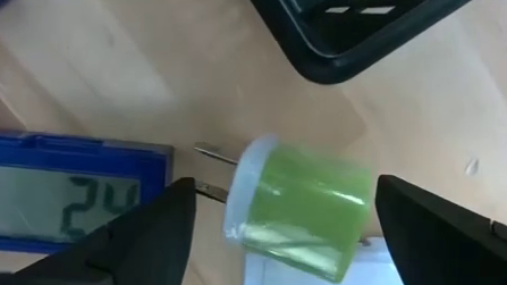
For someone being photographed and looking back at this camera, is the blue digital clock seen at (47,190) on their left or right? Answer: right
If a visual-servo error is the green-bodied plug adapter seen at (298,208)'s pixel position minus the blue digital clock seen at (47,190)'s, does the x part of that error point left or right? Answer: right
